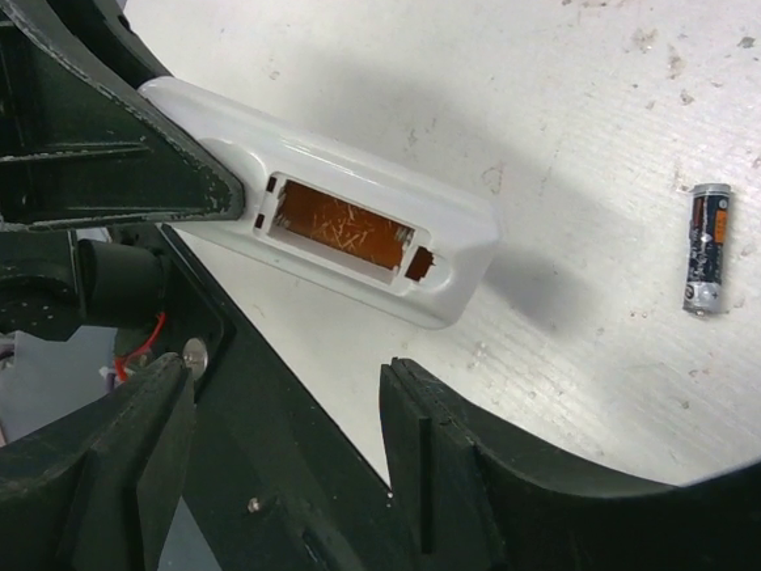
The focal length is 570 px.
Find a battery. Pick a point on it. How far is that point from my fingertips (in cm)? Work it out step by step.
Where the fingertips would meet: pixel (285, 366), depth ≈ 14.9 cm
Battery: pixel (711, 198), depth ≈ 18.3 cm
Forward = object depth − fingertip depth = 18.3 − 14.9 = 3.4 cm
Right of the fingertips ≈ 13.8 cm
Down from the fingertips ≈ -5.0 cm
Distance = √(forward² + right² + down²) = √(3.4² + 13.8² + (-5.0)²) = 15.1 cm
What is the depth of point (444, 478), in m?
0.09
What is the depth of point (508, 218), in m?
0.24
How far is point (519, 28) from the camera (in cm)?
24.9
